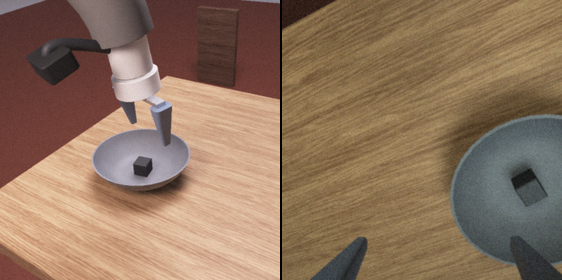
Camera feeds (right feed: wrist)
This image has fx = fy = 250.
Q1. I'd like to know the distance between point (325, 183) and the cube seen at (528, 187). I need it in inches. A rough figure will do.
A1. approximately 9 in

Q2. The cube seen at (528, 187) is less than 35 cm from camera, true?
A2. yep

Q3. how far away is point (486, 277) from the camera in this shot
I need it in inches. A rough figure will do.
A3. approximately 12 in

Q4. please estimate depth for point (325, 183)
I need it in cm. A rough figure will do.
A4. approximately 31 cm

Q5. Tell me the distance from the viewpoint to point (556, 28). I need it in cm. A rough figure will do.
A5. approximately 21 cm

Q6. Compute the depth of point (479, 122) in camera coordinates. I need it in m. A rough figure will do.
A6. approximately 0.25 m

